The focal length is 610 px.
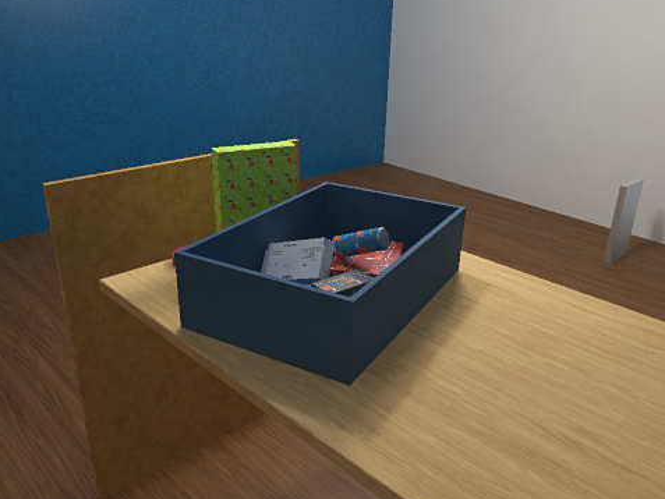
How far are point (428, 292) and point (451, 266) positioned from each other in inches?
5.85

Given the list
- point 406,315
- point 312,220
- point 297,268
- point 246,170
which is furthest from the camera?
point 312,220

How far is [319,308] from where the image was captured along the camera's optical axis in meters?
1.069

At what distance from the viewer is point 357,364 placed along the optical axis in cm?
110.4

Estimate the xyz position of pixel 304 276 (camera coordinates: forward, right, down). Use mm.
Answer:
(1351, -62, 60)

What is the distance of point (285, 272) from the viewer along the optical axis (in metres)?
1.390

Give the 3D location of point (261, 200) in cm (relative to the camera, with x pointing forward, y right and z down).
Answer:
(158.6, -18.4, -12.8)

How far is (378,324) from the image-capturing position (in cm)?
115.4

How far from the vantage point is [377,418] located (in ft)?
3.307

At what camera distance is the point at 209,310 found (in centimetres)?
121.0

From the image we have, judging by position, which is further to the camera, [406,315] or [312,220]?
[312,220]

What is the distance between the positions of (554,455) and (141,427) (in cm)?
144.5

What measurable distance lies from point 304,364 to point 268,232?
1.427 ft

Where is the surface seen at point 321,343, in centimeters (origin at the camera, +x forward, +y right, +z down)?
(109.3, -2.0, 16.9)

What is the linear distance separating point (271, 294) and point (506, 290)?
25.26 inches

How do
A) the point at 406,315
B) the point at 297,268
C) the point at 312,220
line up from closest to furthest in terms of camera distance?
the point at 406,315 → the point at 297,268 → the point at 312,220

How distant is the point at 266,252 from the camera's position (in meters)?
1.450

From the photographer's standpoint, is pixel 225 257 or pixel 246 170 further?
pixel 246 170

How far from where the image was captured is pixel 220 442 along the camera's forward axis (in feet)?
7.295

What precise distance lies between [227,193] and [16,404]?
1517mm

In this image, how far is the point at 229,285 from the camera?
1.160 metres

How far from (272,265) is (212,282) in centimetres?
26.0

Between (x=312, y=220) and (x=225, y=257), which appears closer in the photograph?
(x=225, y=257)
